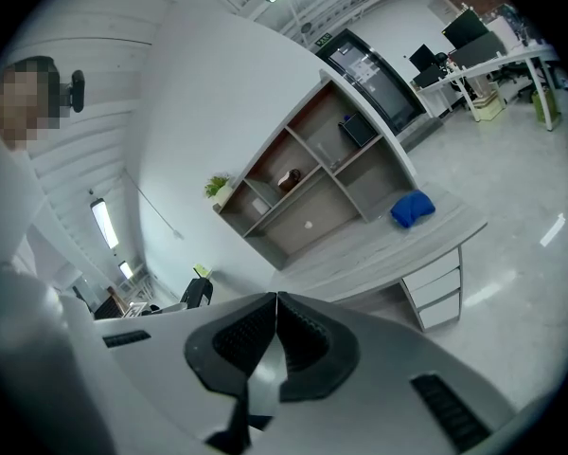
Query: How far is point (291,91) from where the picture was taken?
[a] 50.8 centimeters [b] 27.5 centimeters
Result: [a]
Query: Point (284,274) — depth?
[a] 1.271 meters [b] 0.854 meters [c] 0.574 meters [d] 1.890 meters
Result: [b]
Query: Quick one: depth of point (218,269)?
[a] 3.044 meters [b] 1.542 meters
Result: [b]
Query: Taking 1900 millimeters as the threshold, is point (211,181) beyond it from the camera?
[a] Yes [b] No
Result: [b]
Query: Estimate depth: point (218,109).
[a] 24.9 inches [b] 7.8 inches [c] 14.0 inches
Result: [a]
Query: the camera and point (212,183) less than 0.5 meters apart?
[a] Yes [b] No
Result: [b]
